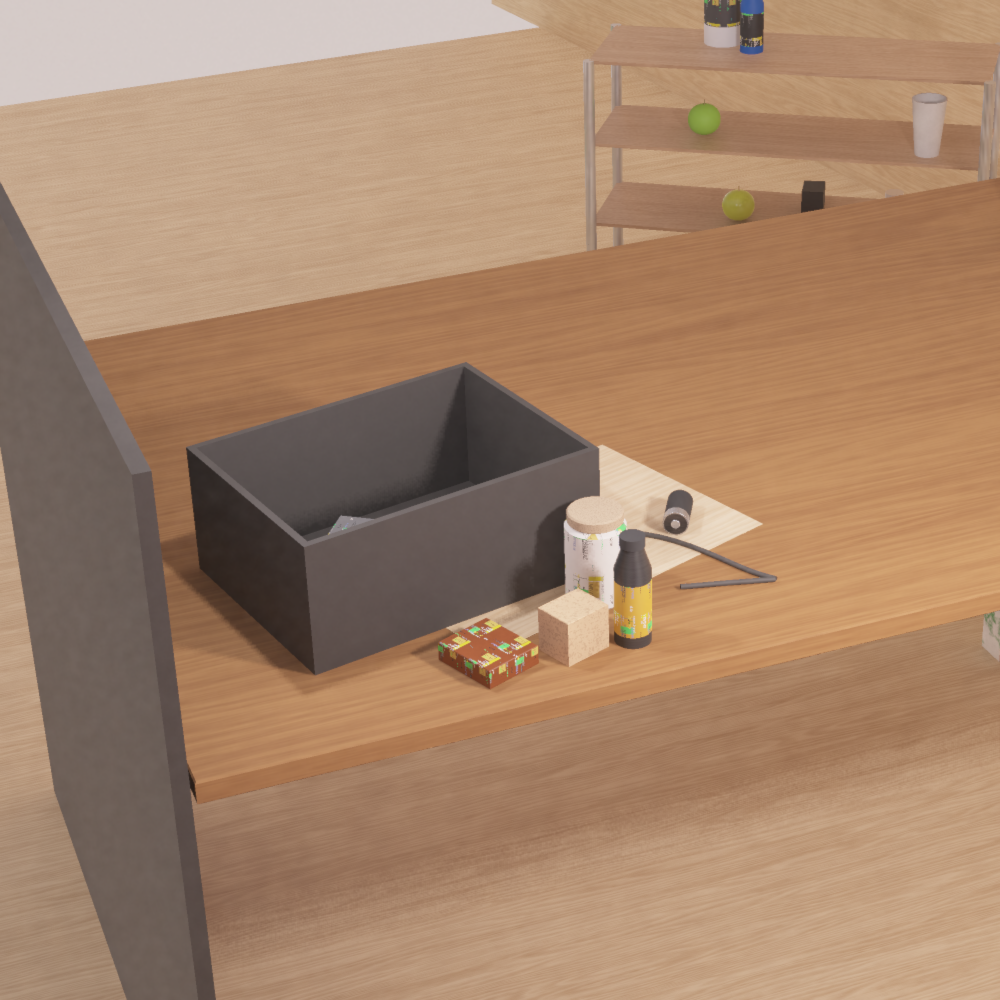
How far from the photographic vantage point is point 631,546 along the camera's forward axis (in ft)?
8.51

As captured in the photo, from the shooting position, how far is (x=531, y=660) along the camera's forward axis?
8.592ft

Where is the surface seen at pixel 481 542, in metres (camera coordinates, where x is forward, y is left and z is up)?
(2.684, 0.022, -0.050)

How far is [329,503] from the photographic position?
290.8cm

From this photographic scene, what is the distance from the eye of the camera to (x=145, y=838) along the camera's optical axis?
2.74m

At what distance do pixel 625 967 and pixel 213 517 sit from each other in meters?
1.05

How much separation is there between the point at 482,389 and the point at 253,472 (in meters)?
0.32

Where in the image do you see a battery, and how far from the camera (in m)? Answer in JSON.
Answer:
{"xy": [677, 512], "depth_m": 2.864}

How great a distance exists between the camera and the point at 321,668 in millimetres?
2626

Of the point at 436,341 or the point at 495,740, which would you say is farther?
the point at 495,740

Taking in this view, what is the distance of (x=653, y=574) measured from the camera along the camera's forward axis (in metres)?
2.80

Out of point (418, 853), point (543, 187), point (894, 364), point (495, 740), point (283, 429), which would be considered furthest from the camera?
point (543, 187)

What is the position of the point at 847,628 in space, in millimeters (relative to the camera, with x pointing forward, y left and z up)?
(2679, -407, -150)

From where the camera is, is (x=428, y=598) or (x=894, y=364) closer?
(x=428, y=598)

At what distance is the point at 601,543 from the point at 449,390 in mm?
377

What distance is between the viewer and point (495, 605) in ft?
8.97

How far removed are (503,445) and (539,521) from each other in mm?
216

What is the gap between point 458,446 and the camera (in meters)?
2.99
